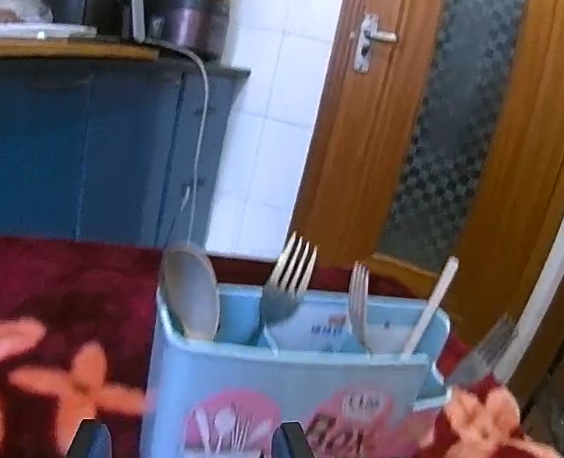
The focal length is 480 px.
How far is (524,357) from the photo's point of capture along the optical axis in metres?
1.39

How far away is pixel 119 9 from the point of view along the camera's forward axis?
1091 millimetres

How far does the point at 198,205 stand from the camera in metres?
1.60

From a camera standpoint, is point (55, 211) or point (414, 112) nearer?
point (55, 211)

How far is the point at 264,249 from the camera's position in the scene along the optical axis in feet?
5.65

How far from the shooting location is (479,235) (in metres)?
1.46

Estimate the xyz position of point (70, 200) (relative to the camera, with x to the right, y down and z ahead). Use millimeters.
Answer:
(-421, -68, 908)

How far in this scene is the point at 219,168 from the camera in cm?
168.4

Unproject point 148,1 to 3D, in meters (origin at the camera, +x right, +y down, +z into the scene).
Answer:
(-0.367, -0.705, 1.310)

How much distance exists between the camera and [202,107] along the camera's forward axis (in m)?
1.38

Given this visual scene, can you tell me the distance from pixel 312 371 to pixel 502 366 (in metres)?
1.56

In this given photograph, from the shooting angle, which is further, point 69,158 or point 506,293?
point 506,293

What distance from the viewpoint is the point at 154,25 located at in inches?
52.11

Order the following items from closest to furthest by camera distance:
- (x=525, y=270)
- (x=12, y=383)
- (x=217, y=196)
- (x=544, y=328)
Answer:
(x=12, y=383), (x=544, y=328), (x=525, y=270), (x=217, y=196)

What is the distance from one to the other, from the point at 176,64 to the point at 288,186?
0.64m

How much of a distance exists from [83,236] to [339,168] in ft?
2.65

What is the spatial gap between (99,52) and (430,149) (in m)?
1.00

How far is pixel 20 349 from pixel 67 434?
90 millimetres

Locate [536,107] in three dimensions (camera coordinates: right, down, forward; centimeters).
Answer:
(79.6, -39.9, 131.9)

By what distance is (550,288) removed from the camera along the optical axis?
1.42 m

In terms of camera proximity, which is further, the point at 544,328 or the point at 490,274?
the point at 490,274

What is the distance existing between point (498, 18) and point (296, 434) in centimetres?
151.7

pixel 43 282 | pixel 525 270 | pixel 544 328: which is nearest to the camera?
pixel 43 282
